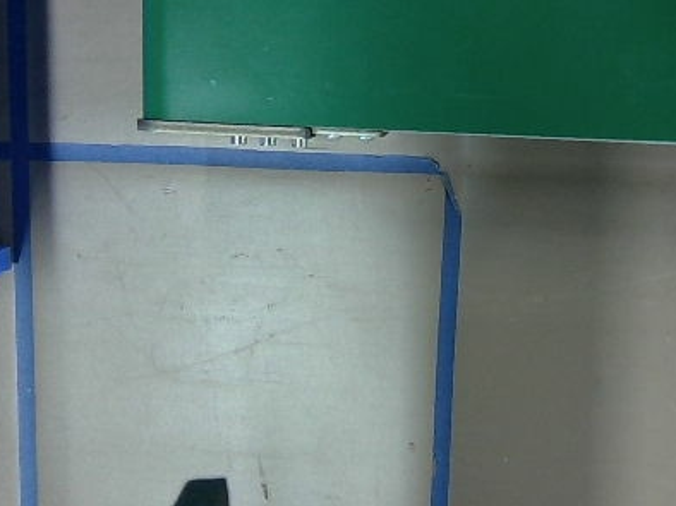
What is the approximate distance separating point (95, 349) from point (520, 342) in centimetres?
24.4

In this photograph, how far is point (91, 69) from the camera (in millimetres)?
444

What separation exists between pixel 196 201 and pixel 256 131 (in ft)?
0.319

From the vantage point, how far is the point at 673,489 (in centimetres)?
45.8

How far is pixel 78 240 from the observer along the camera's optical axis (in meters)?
0.464

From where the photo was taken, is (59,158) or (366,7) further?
(59,158)

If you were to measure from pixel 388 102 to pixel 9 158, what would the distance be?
0.227 metres

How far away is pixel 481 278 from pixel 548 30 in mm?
152

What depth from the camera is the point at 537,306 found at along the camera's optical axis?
44.5 centimetres

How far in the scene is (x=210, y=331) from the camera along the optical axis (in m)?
0.467

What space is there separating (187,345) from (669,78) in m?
0.298

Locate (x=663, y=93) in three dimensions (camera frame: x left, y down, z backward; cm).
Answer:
(-14.9, -7.3, -34.8)

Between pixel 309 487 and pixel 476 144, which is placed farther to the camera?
pixel 309 487

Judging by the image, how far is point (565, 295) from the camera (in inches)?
17.38

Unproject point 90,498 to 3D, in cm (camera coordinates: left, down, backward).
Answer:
(14.5, 14.4, -49.5)

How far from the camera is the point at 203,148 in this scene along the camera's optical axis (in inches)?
17.52

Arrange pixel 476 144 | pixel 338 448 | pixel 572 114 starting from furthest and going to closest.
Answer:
pixel 338 448
pixel 476 144
pixel 572 114

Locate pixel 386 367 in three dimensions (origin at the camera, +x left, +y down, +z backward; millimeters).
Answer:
(-28, 66, -461)

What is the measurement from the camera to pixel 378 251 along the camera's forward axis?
17.62 inches

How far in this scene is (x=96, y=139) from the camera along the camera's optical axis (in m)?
0.451

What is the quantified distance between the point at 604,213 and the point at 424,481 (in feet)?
0.617

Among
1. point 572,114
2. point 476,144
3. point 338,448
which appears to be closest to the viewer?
point 572,114
